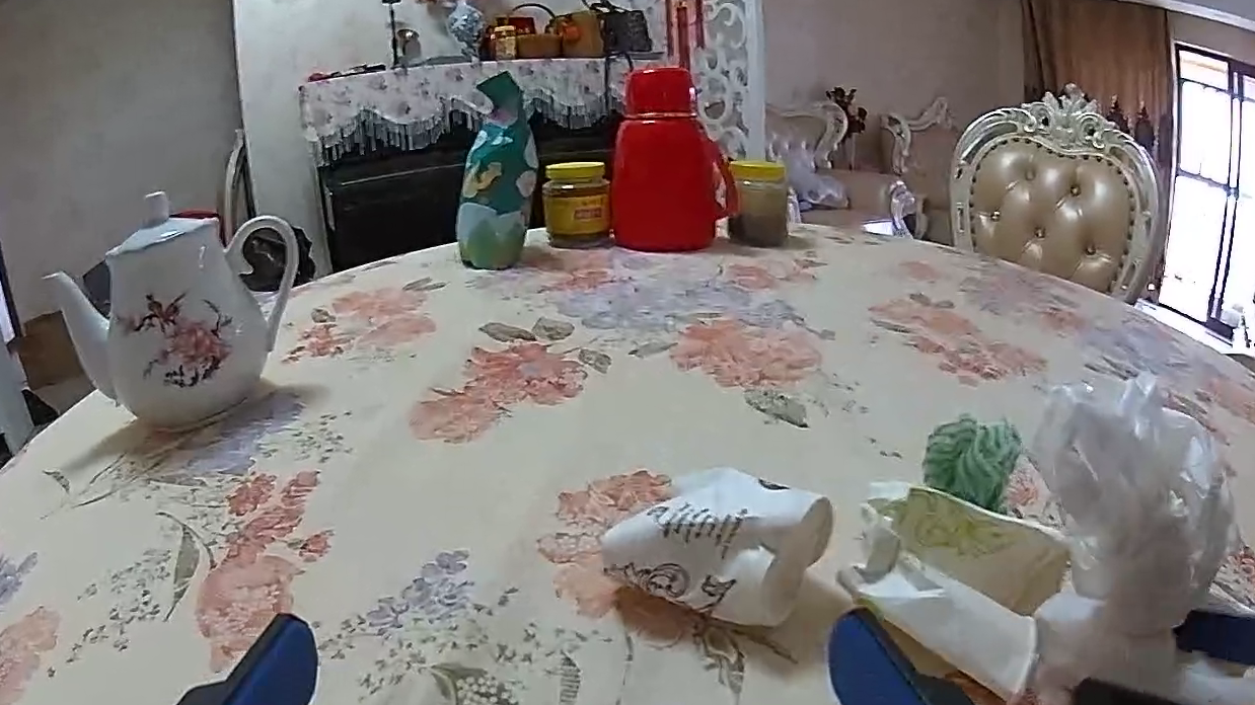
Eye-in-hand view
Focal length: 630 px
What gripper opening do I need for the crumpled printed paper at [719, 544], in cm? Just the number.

6.8

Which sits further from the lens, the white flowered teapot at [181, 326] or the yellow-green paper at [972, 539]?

white flowered teapot

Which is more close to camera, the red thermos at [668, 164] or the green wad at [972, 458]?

green wad

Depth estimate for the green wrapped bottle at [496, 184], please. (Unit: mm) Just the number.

675

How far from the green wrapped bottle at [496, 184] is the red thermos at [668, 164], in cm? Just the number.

21.2

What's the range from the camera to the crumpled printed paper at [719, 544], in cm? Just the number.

20.8

